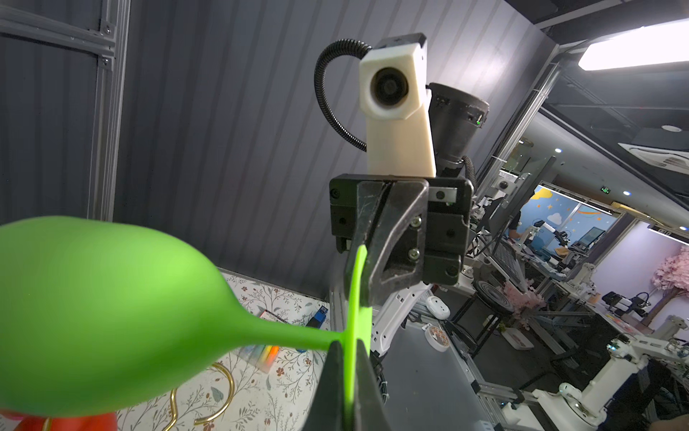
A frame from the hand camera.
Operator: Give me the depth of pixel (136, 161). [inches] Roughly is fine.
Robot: about 26 in
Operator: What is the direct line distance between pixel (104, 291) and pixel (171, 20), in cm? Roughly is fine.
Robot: about 71 cm
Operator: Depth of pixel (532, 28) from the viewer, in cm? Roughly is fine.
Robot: about 62 cm
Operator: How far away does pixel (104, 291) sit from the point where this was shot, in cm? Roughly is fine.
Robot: about 9 cm
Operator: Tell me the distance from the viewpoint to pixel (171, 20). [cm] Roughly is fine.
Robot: about 55 cm
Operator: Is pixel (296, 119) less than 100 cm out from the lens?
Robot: yep
